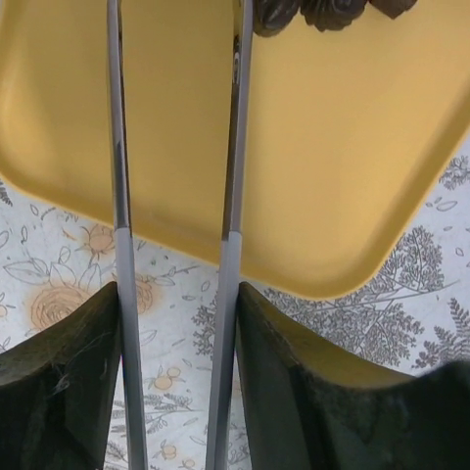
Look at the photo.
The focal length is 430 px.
Query: How far in front of the end effector tip, along its axis, is the yellow tray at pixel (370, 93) in centimetres?
Result: 10.6 centimeters
Query: The yellow tray sideways from the fingers: how far in centimetres?
Result: 9.4 centimeters to the right
